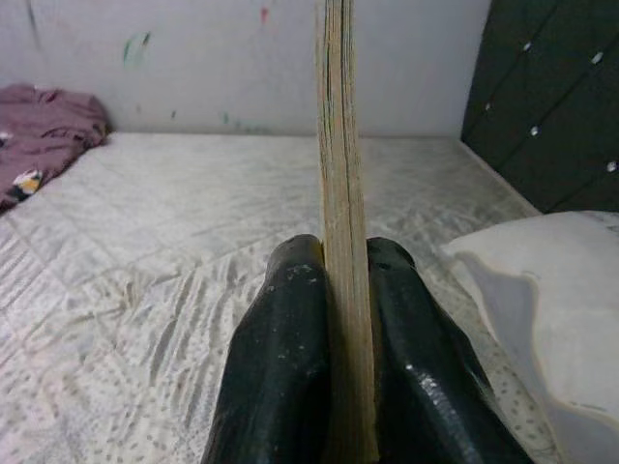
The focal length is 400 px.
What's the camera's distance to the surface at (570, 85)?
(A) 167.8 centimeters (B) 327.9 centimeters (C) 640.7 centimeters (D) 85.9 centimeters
D
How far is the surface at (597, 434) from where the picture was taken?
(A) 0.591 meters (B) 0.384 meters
B
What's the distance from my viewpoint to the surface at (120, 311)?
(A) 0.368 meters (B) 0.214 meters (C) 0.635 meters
C
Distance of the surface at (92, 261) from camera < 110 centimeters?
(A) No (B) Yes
B
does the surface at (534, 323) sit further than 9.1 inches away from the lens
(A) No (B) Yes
B
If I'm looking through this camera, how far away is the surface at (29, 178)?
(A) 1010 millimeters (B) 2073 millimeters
A
